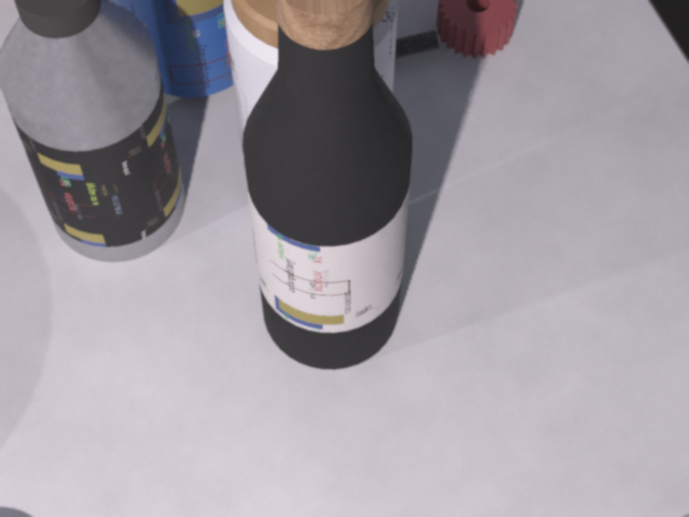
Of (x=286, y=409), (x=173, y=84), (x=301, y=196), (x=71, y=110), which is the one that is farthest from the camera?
(x=173, y=84)

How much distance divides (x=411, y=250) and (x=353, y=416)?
0.083 m

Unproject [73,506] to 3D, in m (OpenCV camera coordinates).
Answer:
(-0.111, 0.102, 0.573)

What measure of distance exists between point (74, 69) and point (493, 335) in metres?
0.216

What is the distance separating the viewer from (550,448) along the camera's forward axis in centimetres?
58.5

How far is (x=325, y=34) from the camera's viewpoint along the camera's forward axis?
1.344ft

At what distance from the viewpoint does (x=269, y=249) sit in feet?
1.708

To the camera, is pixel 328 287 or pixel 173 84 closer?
pixel 328 287

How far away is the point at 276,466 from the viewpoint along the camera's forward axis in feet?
1.907

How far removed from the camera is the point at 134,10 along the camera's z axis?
23.84 inches

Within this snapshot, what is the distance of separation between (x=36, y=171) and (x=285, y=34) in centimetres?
18.8

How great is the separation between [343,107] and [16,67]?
145mm

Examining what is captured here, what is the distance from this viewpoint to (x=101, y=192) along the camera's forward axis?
1.864ft

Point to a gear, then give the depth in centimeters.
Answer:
[475,25], 66.0 centimeters

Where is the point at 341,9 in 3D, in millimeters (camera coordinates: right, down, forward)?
(-1, -72, 402)

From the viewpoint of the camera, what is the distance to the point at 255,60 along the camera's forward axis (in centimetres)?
52.1

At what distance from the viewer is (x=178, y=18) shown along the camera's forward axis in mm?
602
